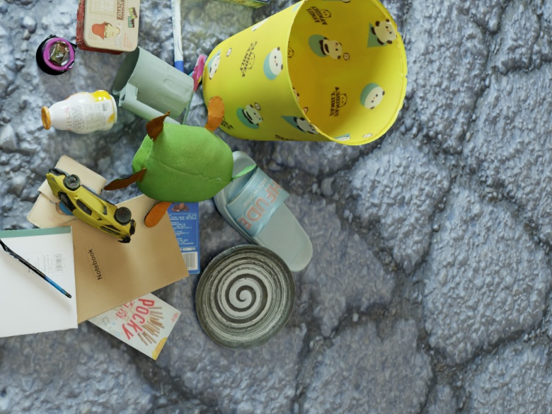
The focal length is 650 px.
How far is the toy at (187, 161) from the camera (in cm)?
96.7
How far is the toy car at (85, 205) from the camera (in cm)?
93.8
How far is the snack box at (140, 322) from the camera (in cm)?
100.5
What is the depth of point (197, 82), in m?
1.056
